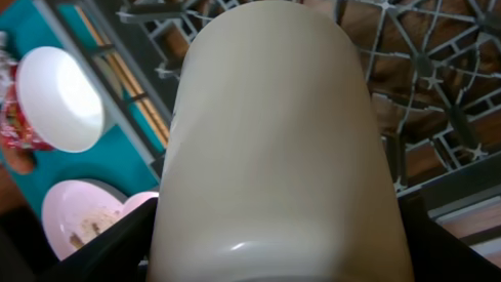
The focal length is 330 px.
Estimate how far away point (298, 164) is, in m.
0.068
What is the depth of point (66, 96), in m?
0.378
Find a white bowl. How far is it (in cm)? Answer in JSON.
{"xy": [60, 103], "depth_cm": 37.8}
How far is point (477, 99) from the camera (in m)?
0.267
